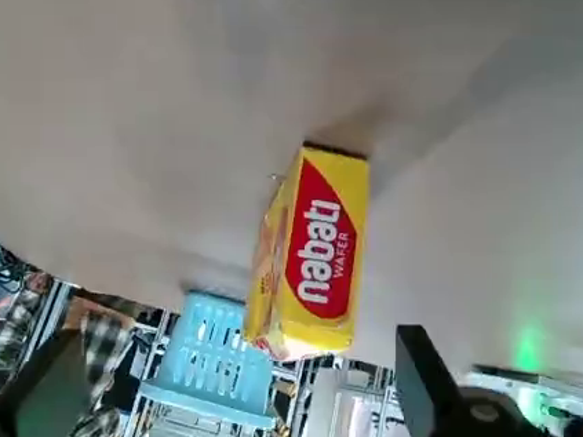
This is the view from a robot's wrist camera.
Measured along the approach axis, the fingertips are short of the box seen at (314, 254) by 9.1 cm.
